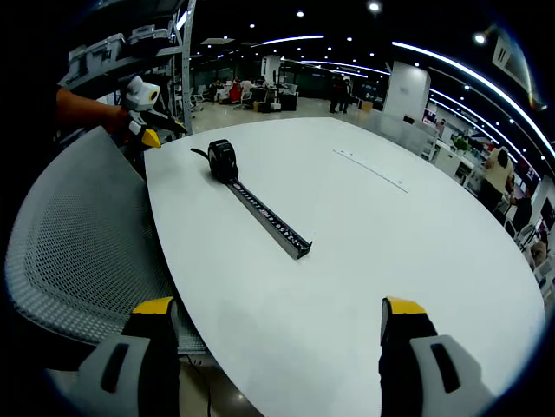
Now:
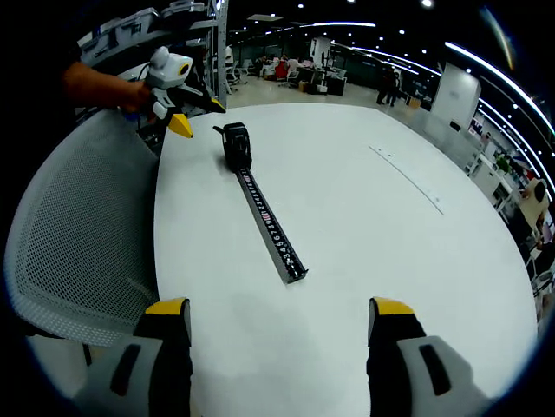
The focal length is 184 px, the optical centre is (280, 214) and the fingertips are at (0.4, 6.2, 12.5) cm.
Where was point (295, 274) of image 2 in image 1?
[301, 248]
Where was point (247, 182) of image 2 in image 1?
[238, 189]
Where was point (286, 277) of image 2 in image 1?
[295, 254]
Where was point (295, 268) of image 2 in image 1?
[300, 244]
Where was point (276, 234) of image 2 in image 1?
[276, 224]
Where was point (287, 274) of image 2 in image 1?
[295, 250]
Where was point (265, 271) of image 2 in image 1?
[274, 255]
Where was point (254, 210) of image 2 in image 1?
[252, 210]
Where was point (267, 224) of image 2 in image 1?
[267, 217]
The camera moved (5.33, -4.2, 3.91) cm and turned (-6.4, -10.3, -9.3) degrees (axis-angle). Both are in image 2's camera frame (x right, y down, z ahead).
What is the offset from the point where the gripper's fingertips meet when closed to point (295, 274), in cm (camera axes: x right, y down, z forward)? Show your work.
In image 1: (301, 248)
Lens distortion: small
With the camera's turn undone = (301, 248) rotated by (6.4, 10.3, 9.3) degrees = (331, 234)
Parallax in y = 234 - 274 = -40 px
Pixels from centre = 234 - 214 = 20 px
Depth = (focal length * move down - pixels from centre * move ahead) / parallax = (184 * (-4.2) - 20 * 3.91) / (-40) = (-772.8 - 78.2) / (-40) = -851 / (-40) = 21.3 cm
Right of the camera ≈ 1.8 cm
Down from the camera ≈ 7.1 cm
From the fingertips = (right, down, depth) - fingertips = (1.8, 7.1, 21.3) - (0.4, 6.2, 12.5) = (1.4, 0.9, 8.8) cm
Between the fingers? no
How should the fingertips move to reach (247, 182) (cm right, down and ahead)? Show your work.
In image 1: (238, 189)
Lens distortion: small
With the camera's turn undone = (238, 189) rotated by (6.4, 10.3, 9.3) degrees = (277, 165)
Parallax in x = 277 - 247 = 30 px
Pixels from centre = 277 - 280 = -3 px
Depth = (focal length * move right - pixels from centre * move ahead) / parallax = (184 * 5.33 - (-3) * 3.91) / 30 = (980.72 - (-11.73)) / 30 = 992.45 / 30 = 33.1 cm
Right of the camera ≈ -6.1 cm
Down from the camera ≈ -5.9 cm
From the fingertips = (right, down, depth) - fingertips = (-6.1, -5.9, 33.1) - (0.4, 6.2, 12.5) = (-6.5, -12.1, 20.6) cm
Between the fingers? no
